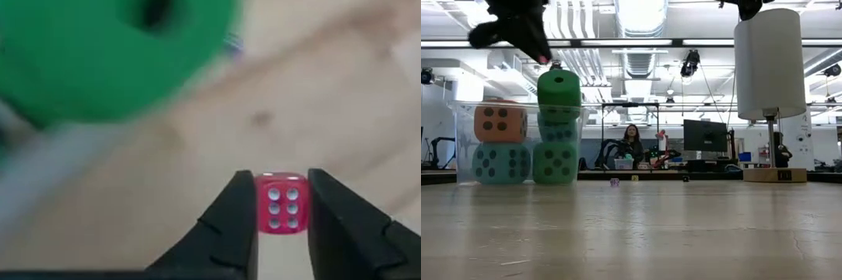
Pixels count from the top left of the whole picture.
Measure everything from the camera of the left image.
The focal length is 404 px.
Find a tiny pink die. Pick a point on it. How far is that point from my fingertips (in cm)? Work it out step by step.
Where the fingertips would meet: at (284, 185), depth: about 11.0 cm
Tiny pink die: at (279, 203), depth: about 10.6 cm
Ahead = object depth - fingertip depth = 10.6 - 11.0 = -0.4 cm
Right of the fingertips: about -0.1 cm
Down from the fingertips: about 0.4 cm
Distance = sqrt(ahead^2 + right^2 + down^2) = sqrt((-0.4)^2 + (-0.1)^2 + 0.4^2) = 0.6 cm
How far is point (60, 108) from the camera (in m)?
0.125
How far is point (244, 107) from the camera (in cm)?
33.9
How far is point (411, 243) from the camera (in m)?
0.066
